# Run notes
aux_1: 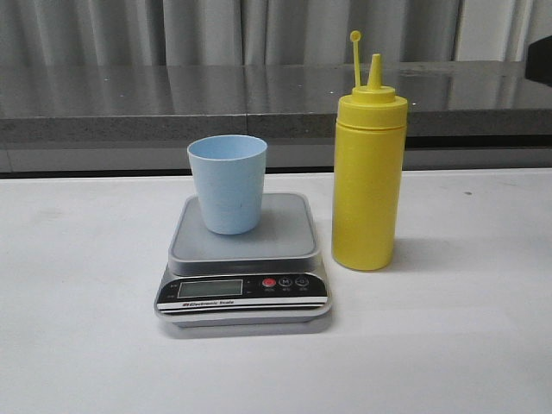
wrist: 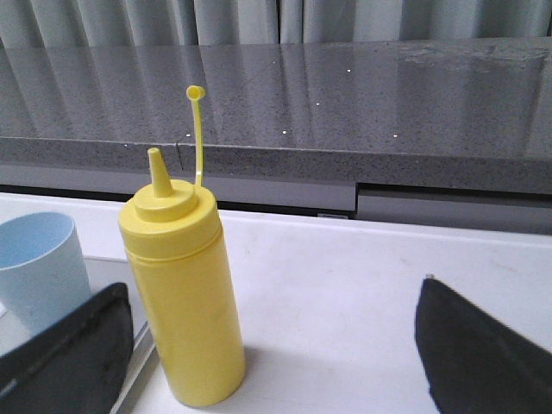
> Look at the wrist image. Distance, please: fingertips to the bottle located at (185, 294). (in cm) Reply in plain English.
Distance is 16.4 centimeters.
